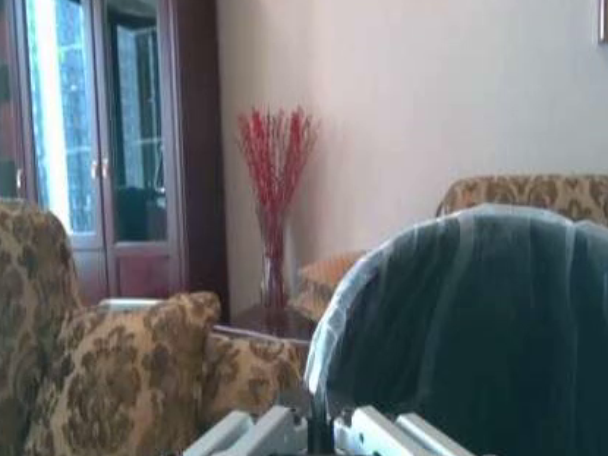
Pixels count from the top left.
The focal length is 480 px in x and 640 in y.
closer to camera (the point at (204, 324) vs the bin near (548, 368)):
The bin near (548, 368)
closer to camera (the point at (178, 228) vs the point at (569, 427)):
The point at (569, 427)
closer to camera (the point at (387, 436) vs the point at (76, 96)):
The point at (387, 436)
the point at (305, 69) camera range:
2.4 metres
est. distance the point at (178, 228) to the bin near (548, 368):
2.1 metres
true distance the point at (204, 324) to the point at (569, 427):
0.9 metres
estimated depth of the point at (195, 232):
2.3 metres
